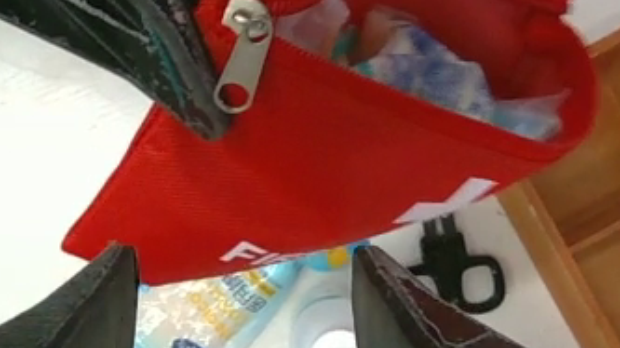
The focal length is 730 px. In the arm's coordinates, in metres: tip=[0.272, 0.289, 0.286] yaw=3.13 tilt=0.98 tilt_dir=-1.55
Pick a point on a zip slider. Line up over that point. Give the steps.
Zip slider: pixel (246, 15)
Where the gripper would land: (256, 253)
Offset right in the picture ≈ 0.000 m
Offset up in the picture ≈ 0.053 m
Picture right, in the arm's axes = (cos(yaw), sin(yaw)) = (cos(3.13), sin(3.13)) = (-1.000, 0.012)
Picture up, in the arm's axes = (-sin(yaw), cos(yaw)) = (-0.012, -1.000)
Move = offset right × picture right + offset up × picture up = 0.000 × (-1.000, 0.012) + 0.053 × (-0.012, -1.000) = (-0.001, -0.053) m
Target = tip + move = (0.272, 0.289) + (-0.001, -0.053) = (0.271, 0.236) m
Length of the move = √((-0.001)² + (-0.053)²) = 0.053 m
Lined up to begin with (within 0.02 m)? 0.053 ≥ 0.02, so no
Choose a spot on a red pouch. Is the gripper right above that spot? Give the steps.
Red pouch: pixel (334, 157)
Where the gripper would land: (256, 253)
Offset right in the picture ≈ 0.021 m
Offset up in the picture ≈ 0.025 m
Picture right, in the arm's axes = (cos(yaw), sin(yaw)) = (cos(3.13), sin(3.13)) = (-1.000, 0.012)
Picture up, in the arm's axes = (-sin(yaw), cos(yaw)) = (-0.012, -1.000)
Move = offset right × picture right + offset up × picture up = 0.021 × (-1.000, 0.012) + 0.025 × (-0.012, -1.000) = (-0.021, -0.025) m
Target = tip + move = (0.272, 0.289) + (-0.021, -0.025) = (0.251, 0.264) m
Length of the move = √((-0.021)² + (-0.025)²) = 0.033 m
Lined up (within 0.02 m)? 0.033 ≥ 0.02, so no
